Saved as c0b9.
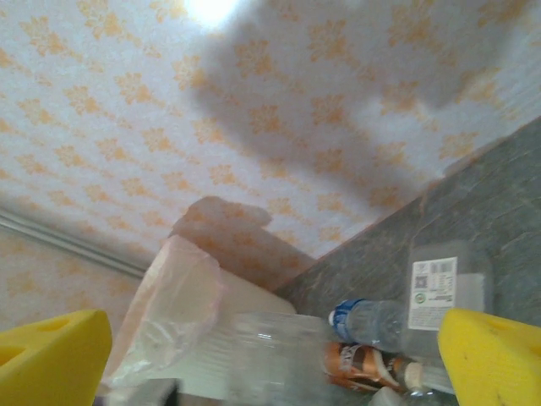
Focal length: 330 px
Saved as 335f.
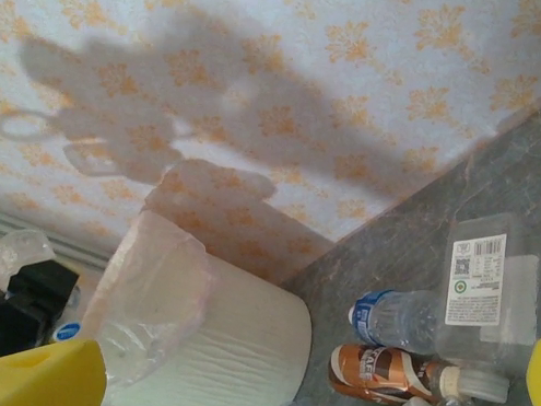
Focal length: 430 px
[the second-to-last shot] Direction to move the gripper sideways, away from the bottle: left.
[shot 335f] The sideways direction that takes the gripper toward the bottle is right.
